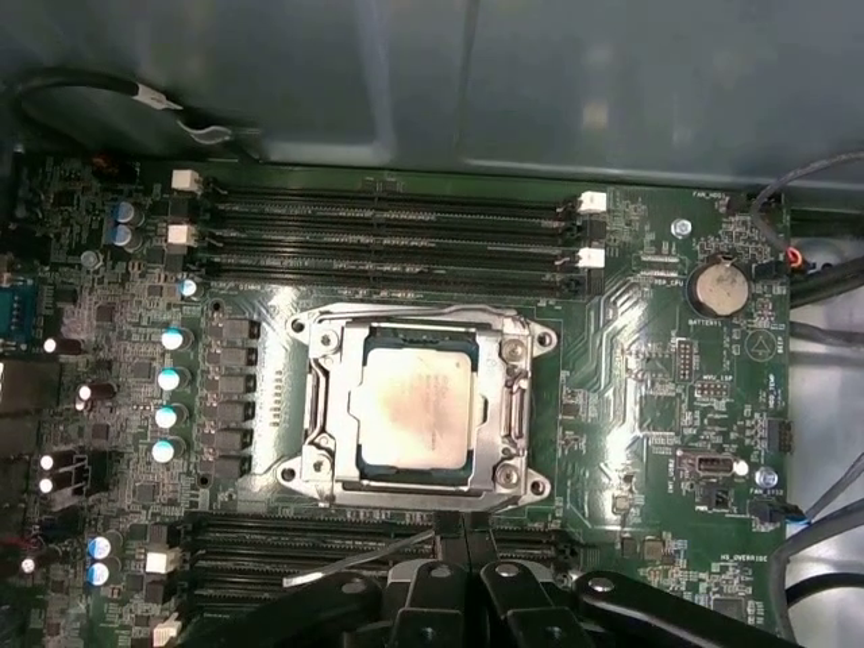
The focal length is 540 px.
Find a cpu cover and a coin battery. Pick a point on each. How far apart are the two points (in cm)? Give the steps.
Cpu cover: pixel (326, 392), depth: about 19.8 cm
Coin battery: pixel (720, 288), depth: about 20.1 cm
Difference in the image plane: about 15.3 cm
Depth difference = 20.1 - 19.8 = 0.3 cm
Total distance = sqrt(difference in the image plane^2 + depth difference^2) = sqrt(15.3^2 + 0.3^2) = 15.3 cm
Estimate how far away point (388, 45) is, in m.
0.131
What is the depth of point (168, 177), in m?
0.208
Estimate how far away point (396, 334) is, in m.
0.201
